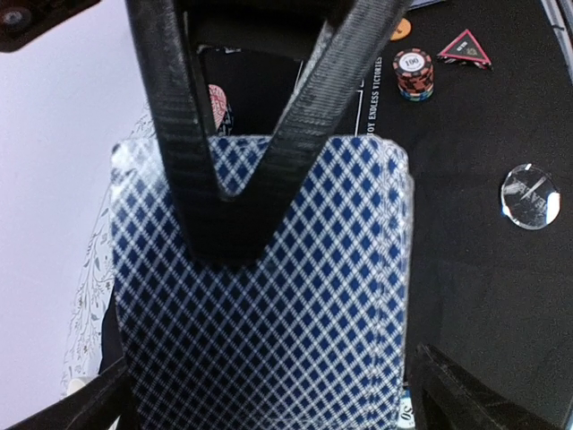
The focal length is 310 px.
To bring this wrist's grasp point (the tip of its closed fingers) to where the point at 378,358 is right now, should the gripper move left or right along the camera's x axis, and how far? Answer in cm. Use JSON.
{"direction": "right", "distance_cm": 2.2}

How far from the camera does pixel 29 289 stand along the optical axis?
0.412 m

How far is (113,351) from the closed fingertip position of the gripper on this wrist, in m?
0.438

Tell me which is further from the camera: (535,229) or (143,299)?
(535,229)

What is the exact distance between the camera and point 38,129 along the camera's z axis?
394mm

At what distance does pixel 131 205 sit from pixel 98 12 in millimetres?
617

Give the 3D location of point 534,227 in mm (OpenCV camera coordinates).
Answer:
(221, 14, 207)

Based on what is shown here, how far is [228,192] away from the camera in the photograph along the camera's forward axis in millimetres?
64

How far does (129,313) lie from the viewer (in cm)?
6.2

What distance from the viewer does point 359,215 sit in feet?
0.207

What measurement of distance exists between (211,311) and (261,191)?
0.029m

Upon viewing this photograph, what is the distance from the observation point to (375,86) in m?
0.328

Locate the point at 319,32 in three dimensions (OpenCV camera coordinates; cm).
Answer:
(0.9, -4.6, 7.0)

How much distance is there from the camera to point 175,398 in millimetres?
63

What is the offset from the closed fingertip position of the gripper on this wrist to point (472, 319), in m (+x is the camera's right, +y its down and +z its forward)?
(0.159, 0.040, 0.121)

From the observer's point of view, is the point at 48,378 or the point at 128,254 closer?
the point at 128,254

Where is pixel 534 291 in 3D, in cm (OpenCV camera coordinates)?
(21.3, 6.9, 19.4)

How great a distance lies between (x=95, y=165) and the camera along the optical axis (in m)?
0.506

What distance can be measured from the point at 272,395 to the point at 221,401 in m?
0.013

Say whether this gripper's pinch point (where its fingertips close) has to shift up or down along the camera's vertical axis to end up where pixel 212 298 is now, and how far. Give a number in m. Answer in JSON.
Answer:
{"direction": "up", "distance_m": 0.033}

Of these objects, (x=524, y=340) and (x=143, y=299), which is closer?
(x=143, y=299)

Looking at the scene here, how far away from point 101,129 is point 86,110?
0.050m

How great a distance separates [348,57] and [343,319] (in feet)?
0.180

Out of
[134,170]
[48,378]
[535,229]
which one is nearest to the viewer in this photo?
[134,170]

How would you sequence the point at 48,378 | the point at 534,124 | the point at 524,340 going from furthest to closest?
the point at 48,378
the point at 534,124
the point at 524,340

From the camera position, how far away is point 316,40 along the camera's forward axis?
0.236ft

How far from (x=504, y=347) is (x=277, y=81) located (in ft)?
1.354
